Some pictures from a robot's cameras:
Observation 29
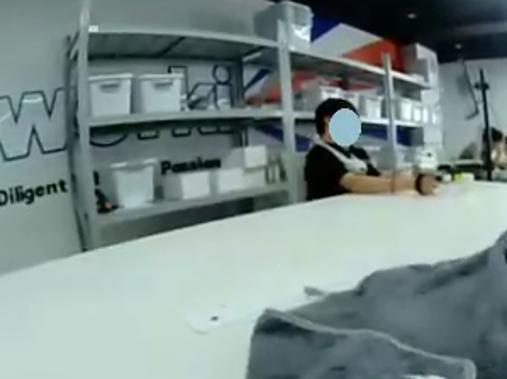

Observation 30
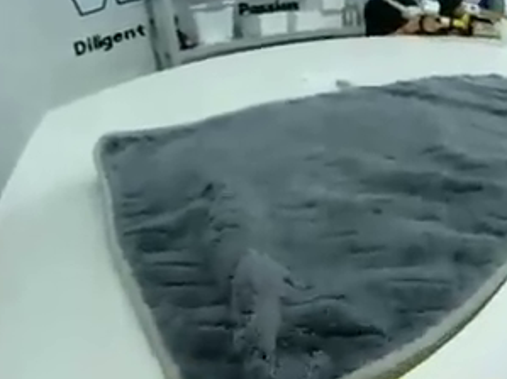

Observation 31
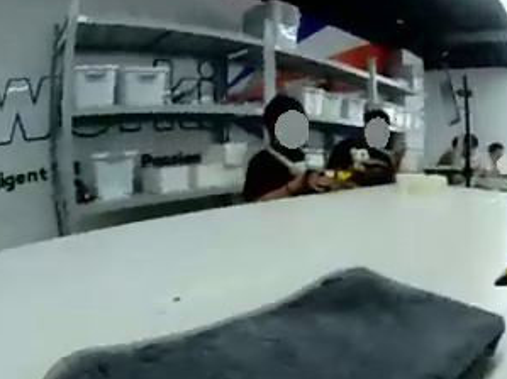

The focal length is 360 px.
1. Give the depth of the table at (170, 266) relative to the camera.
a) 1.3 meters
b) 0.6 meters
b
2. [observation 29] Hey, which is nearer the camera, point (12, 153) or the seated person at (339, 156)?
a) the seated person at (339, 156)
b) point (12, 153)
a
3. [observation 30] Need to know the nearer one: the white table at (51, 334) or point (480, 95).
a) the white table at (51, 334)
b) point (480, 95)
a
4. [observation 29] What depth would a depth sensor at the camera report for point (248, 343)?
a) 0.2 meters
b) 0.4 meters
b
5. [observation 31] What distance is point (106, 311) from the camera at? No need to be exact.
0.4 meters
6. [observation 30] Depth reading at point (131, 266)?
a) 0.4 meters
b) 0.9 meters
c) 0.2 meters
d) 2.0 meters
c
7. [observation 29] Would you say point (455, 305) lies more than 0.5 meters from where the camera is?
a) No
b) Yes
a
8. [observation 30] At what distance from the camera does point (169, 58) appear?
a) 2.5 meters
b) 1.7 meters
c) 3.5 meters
a
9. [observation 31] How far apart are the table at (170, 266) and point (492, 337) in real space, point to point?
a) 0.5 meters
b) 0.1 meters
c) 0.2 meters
a
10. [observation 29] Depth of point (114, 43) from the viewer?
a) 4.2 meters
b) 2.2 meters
b
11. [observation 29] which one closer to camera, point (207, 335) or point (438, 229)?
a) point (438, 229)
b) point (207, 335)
b
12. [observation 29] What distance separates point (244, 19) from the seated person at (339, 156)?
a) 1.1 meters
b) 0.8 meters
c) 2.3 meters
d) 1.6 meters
c
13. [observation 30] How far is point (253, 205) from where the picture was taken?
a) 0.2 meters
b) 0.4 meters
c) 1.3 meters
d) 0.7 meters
a
